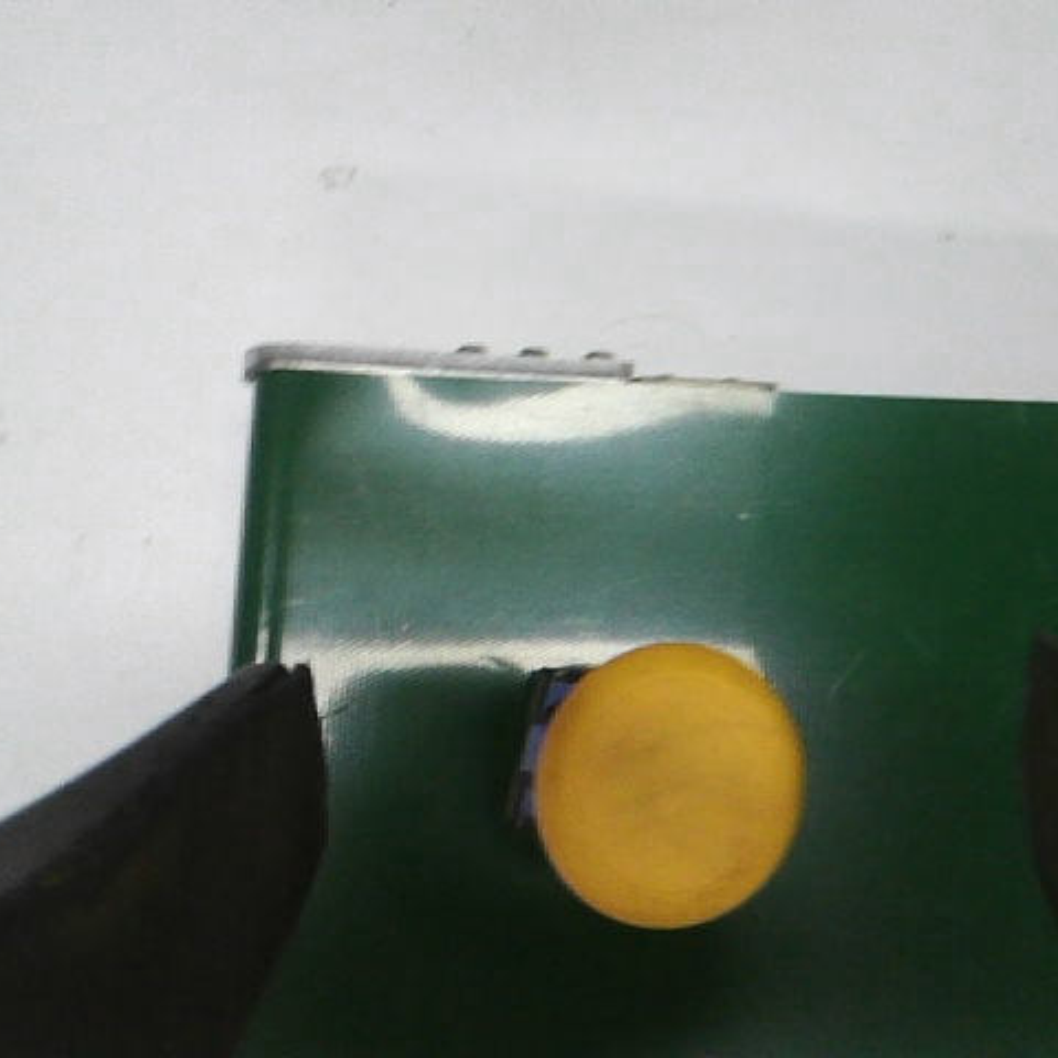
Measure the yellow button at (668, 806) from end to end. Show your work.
Physical size: about 3.9 cm
Edges: (668, 644), (668, 926)
Apparent size = 926 - 644 = 282 px
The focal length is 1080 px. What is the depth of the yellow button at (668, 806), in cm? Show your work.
Depth = focal length * physical size / apparent size = 1080 * 3.9 / 282 = 14.9 cm
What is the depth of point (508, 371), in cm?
22.8
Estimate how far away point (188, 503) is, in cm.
28.0
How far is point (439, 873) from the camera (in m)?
0.21
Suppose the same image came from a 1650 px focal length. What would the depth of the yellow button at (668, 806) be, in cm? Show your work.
Depth = focal length * physical size / apparent size = 1650 * 3.9 / 282 = 22.8 cm
